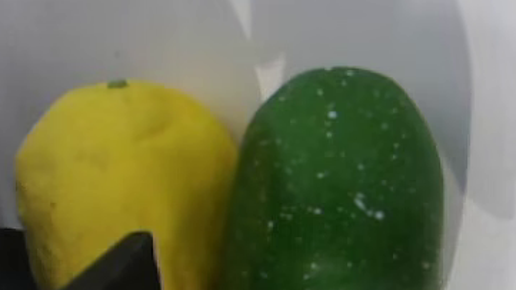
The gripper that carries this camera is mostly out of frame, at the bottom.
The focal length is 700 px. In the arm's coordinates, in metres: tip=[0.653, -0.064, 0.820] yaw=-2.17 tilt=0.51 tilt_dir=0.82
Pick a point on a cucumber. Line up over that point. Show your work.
Cucumber: at (329, 286)
Going straight down, the gripper lands at: (343, 278)
Offset right in the image ≈ -0.002 m
Offset up in the image ≈ -0.001 m
Image right, in the arm's axes = (cos(yaw), sin(yaw)) = (cos(-2.17), sin(-2.17)) = (-0.564, -0.826)
Image up, in the arm's axes = (-sin(yaw), cos(yaw)) = (0.826, -0.564)
Move = offset right × image right + offset up × image up = -0.002 × (-0.564, -0.826) + (-0.001) × (0.826, -0.564) = (0.000, 0.002) m
New position = tip + move = (0.653, -0.064) + (0.000, 0.002) = (0.653, -0.062) m
Length of the move = √(0.000² + 0.002²) = 0.002 m
Lined up to begin with (within 0.02 m)? 0.002 < 0.02, so yes
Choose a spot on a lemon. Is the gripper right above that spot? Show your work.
Lemon: at (123, 157)
Going straight down, the gripper lands at: (343, 278)
Offset right in the image ≈ -0.049 m
Offset up in the image ≈ 0.013 m
Image right, in the arm's axes = (cos(yaw), sin(yaw)) = (cos(-2.17), sin(-2.17)) = (-0.564, -0.826)
Image up, in the arm's axes = (-sin(yaw), cos(yaw)) = (0.826, -0.564)
Move = offset right × image right + offset up × image up = -0.049 × (-0.564, -0.826) + 0.013 × (0.826, -0.564) = (0.038, 0.033) m
New position = tip + move = (0.653, -0.064) + (0.038, 0.033) = (0.691, -0.031) m
Length of the move = √(0.038² + 0.033²) = 0.050 m
Lined up (within 0.02 m)? 0.050 ≥ 0.02, so no
